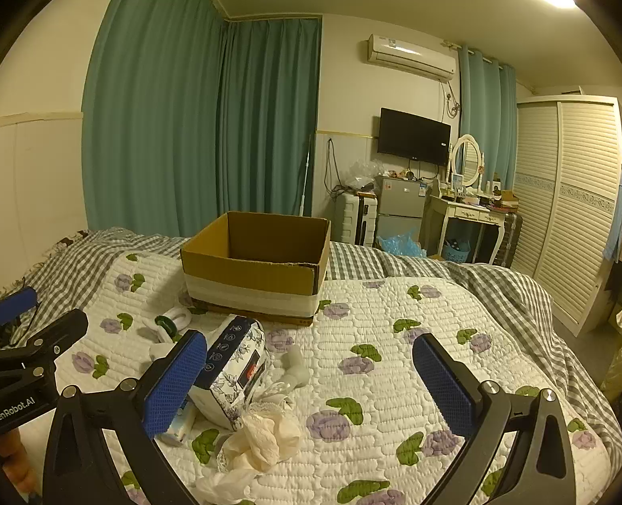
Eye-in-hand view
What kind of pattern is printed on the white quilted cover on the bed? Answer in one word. Floral
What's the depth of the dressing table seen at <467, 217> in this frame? Approx. 178.7 cm.
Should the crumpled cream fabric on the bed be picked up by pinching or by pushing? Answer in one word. Pinching
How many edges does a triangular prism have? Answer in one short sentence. A triangular prism has nine edges.
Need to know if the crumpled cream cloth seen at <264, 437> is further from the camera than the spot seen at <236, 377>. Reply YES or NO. NO.
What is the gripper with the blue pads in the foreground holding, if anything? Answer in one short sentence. It is not holding anything between its open jaws.
